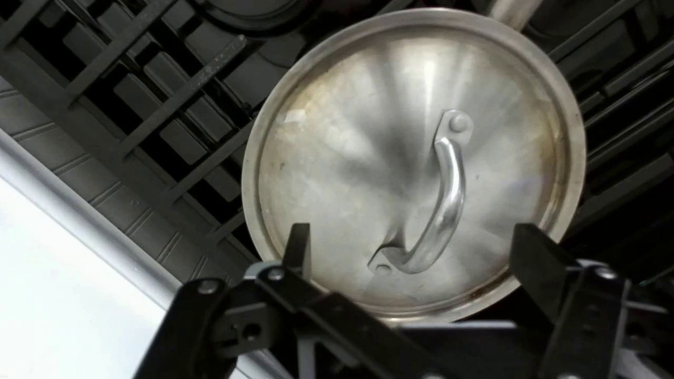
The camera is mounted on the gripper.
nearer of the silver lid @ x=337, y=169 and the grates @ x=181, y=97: The silver lid
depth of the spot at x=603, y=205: 34.8 centimeters
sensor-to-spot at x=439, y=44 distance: 18.8 centimeters
